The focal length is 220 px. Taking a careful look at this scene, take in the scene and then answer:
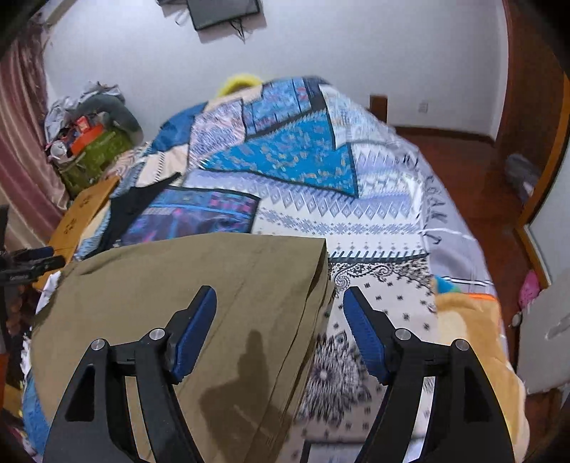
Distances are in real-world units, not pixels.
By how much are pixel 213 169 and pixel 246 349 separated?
276 mm

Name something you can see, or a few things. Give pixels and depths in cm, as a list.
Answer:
- patchwork bedspread (356, 221): 29.5 cm
- pants (243, 273): 20.9 cm

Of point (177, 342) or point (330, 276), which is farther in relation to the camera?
point (330, 276)

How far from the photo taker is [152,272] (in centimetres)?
21.3

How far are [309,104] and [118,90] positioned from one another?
160.0cm

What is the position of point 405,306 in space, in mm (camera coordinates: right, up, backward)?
(126, -70, -187)

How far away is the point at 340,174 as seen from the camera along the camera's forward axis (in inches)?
13.96

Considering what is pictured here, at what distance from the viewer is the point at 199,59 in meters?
0.99

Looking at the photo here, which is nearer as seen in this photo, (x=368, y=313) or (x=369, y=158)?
(x=368, y=313)

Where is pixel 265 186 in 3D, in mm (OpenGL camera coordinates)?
(-20, 73, -316)

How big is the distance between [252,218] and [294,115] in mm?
349

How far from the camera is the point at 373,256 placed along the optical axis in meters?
0.25

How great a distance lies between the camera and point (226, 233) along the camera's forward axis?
0.821 feet

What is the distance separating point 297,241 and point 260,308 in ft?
0.29

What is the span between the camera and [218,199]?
0.29m

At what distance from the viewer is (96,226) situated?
452 mm

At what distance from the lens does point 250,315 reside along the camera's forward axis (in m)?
0.18

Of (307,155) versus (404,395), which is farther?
(307,155)
